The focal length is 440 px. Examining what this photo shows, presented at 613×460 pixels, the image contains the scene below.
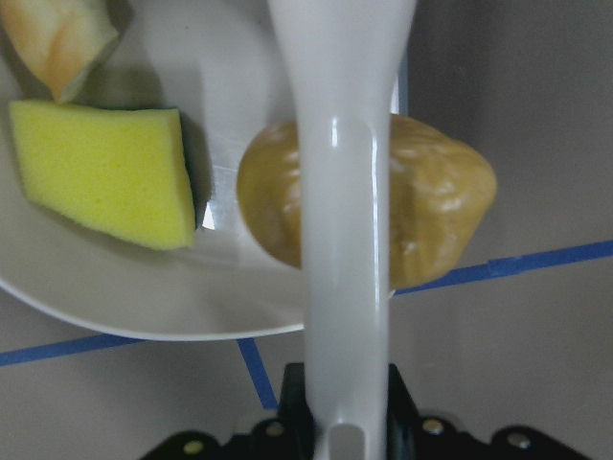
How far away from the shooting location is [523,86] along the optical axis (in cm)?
18.8

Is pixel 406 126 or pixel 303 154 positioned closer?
pixel 303 154

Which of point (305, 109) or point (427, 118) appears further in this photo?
point (427, 118)

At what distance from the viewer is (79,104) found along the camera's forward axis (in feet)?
0.627

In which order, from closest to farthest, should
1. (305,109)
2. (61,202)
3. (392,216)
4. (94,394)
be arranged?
(305,109) < (392,216) < (61,202) < (94,394)

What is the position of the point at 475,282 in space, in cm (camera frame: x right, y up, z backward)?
(8.6, -2.9, -23.3)

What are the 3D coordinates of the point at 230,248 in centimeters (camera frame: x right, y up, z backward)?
(-4.1, -1.1, -22.2)

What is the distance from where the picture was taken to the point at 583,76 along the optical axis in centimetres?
18.5

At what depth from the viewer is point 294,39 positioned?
0.108 metres

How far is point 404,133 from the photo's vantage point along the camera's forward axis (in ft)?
0.474

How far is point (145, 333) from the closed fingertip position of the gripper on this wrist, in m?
0.078

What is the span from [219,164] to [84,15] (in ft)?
0.254

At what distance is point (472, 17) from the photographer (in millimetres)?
176

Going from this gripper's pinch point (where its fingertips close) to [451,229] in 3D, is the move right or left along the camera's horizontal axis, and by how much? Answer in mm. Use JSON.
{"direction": "right", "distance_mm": 35}

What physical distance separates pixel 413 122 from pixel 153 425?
0.252 metres

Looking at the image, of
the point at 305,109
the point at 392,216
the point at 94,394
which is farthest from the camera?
the point at 94,394

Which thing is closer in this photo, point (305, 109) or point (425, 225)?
point (305, 109)

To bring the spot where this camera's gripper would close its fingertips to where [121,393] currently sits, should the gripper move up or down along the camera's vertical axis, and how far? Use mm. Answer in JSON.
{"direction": "down", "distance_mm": 43}

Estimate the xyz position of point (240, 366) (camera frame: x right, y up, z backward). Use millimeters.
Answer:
(-42, -83, -262)

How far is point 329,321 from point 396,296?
0.128 metres

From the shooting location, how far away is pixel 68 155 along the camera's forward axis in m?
0.171

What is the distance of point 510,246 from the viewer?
0.733 ft

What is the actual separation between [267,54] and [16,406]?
0.272 metres

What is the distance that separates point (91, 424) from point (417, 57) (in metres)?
0.291

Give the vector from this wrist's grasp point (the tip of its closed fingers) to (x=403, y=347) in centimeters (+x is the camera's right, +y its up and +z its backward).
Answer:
(4.2, -0.9, -9.4)

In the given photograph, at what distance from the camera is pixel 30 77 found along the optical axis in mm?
185

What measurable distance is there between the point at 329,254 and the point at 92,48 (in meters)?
0.134
